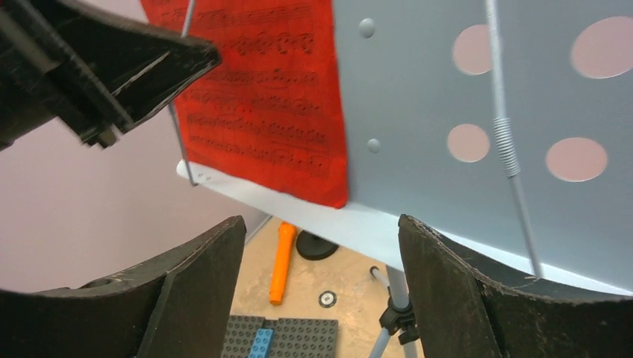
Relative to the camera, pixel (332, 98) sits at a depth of 20.0 cm.
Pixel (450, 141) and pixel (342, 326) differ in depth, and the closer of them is pixel (450, 141).
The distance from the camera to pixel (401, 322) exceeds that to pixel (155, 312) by 30.2 cm.
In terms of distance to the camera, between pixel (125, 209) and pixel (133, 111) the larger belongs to pixel (125, 209).
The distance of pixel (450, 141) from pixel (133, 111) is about 19.9 cm.
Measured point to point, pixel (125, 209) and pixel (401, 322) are 58.6 cm apart.
